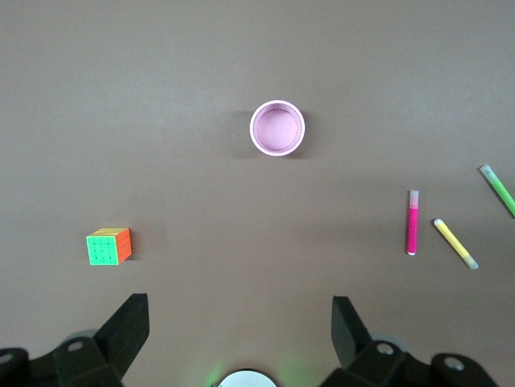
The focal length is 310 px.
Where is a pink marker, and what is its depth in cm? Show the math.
Pixel: (414, 193)
Endpoints: (411, 255), (414, 190)
Size in the image = sqrt((414 - 411)^2 + (255 - 190)^2) = 65 px
True size ≈ 13.0 cm
Depth = focal length * true size / size in the image = 310 * 13.0 / 65 = 62.0 cm
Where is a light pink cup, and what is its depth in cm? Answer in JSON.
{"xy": [278, 126], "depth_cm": 60.0}
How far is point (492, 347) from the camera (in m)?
0.667
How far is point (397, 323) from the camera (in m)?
0.669
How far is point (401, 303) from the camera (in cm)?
66.0
